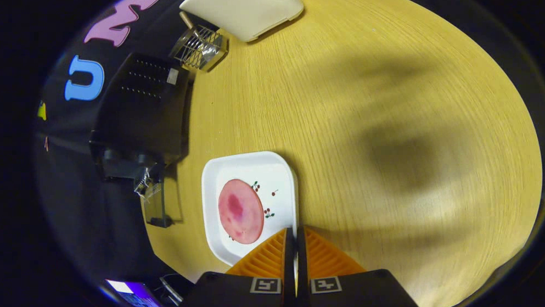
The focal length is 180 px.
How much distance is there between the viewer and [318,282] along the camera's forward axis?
60 millimetres

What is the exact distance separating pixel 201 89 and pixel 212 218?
274 millimetres

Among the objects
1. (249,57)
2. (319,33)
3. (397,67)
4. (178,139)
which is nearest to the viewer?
(397,67)

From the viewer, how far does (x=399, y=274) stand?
94mm

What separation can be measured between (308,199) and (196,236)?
10.11 inches

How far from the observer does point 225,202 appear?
221mm

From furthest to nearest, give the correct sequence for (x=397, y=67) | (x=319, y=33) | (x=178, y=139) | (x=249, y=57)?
1. (x=178, y=139)
2. (x=249, y=57)
3. (x=319, y=33)
4. (x=397, y=67)

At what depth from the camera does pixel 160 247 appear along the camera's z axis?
478 mm

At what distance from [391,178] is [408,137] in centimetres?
4.1

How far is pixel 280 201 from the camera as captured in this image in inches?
6.74

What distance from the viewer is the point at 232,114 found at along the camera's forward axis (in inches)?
9.61

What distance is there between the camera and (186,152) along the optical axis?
12.71 inches

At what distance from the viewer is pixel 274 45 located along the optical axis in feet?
0.72

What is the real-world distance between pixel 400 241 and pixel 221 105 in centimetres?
30.0

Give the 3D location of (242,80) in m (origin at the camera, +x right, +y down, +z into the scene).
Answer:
(-0.047, -0.123, 0.245)

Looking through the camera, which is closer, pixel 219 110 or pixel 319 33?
pixel 319 33

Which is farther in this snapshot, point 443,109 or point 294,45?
point 294,45

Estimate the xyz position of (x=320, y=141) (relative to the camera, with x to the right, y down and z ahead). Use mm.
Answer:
(44, -13, 161)

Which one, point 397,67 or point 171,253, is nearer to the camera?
point 397,67

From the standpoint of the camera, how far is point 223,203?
22.3 centimetres

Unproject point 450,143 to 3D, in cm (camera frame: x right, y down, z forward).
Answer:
(13.8, -1.1, 8.8)

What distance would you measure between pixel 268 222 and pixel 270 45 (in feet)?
0.89

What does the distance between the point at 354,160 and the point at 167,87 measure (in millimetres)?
382
